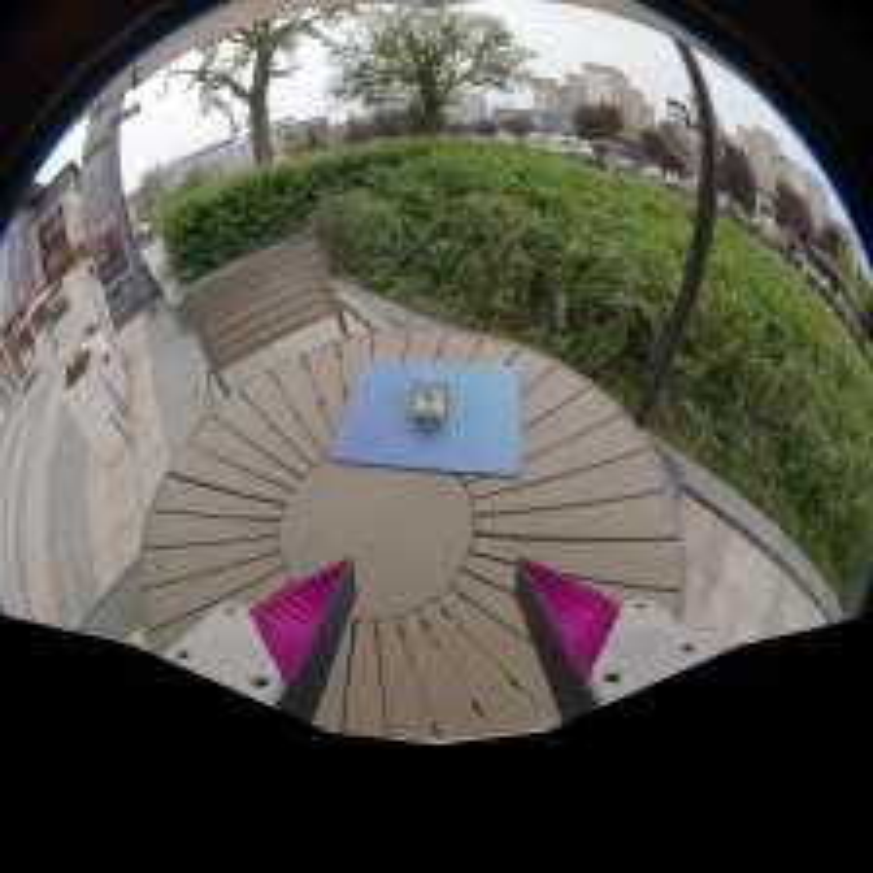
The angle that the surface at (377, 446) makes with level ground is 1°.
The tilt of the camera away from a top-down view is 39°.
